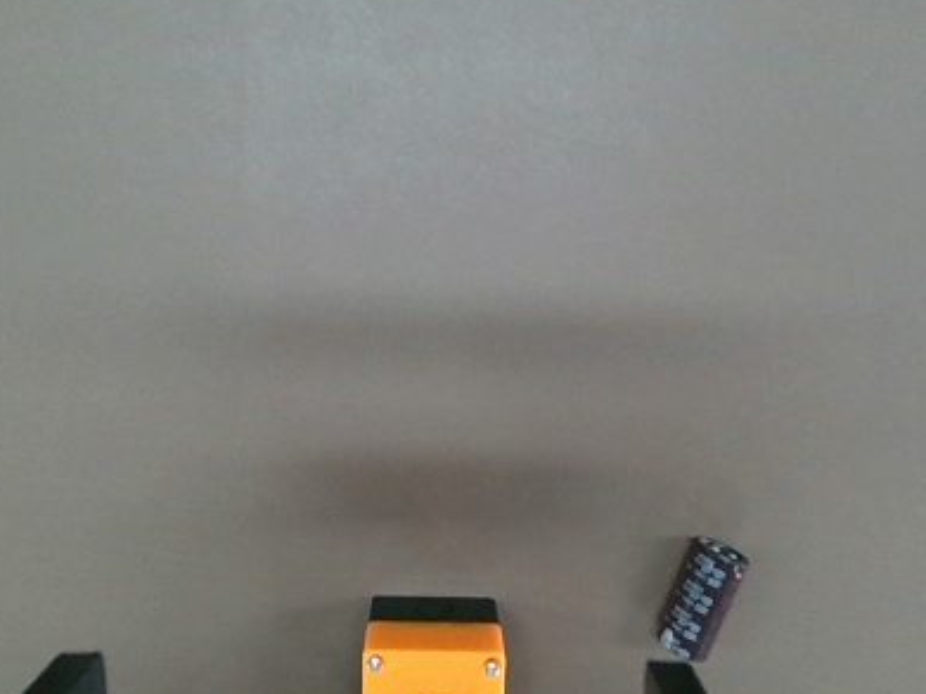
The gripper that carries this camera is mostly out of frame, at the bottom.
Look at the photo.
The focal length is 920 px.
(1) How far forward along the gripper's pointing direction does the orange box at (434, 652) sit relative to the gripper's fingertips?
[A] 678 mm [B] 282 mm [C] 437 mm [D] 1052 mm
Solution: B
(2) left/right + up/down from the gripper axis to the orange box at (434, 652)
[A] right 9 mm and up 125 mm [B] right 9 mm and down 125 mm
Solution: B
